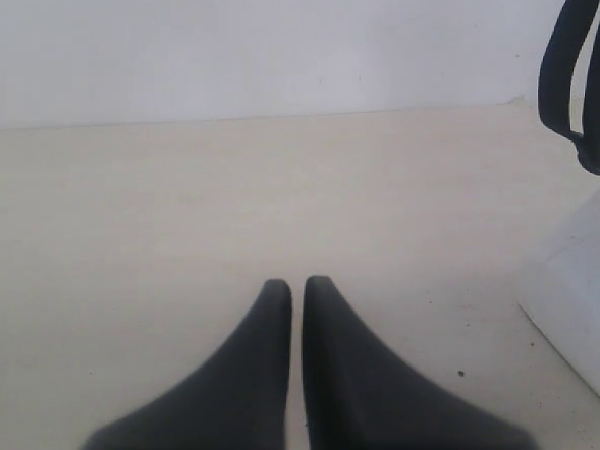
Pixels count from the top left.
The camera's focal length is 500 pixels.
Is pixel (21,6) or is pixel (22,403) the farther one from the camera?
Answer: I'd go with pixel (21,6).
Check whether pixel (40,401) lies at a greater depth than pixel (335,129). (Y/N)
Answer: N.
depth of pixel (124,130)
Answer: About 64.0 centimeters.
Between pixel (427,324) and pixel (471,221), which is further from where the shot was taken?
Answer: My answer is pixel (471,221).
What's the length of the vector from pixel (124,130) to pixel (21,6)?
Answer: Around 17.3 centimeters, point to point.
